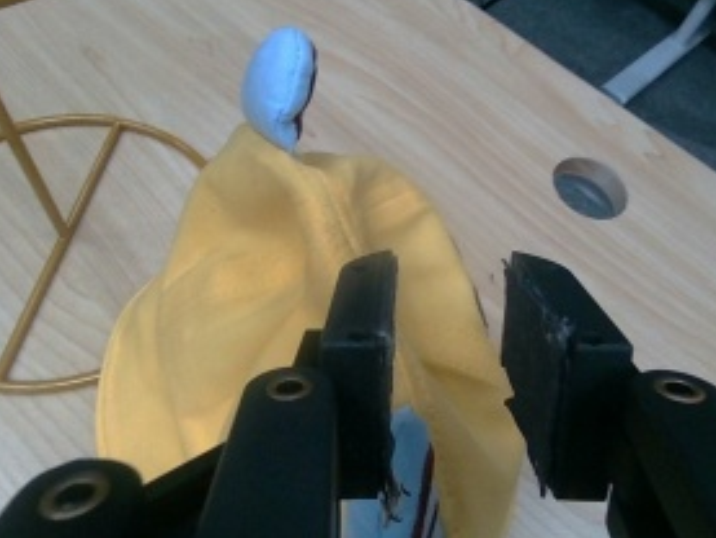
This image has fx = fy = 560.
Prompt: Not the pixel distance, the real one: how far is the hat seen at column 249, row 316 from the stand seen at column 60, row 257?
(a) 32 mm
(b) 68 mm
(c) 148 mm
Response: c

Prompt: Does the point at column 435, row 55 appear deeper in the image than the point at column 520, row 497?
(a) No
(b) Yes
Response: b

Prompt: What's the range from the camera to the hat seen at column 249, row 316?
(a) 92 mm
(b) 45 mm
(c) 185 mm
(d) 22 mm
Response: c

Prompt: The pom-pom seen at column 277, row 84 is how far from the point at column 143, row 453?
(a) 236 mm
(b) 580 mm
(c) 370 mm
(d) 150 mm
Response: d

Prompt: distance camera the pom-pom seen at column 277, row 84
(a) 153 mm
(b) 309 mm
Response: a

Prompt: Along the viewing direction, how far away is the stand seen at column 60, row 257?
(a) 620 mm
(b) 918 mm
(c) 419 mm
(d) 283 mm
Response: d

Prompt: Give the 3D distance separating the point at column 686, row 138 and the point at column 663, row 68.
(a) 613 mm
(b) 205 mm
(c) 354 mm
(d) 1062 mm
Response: b

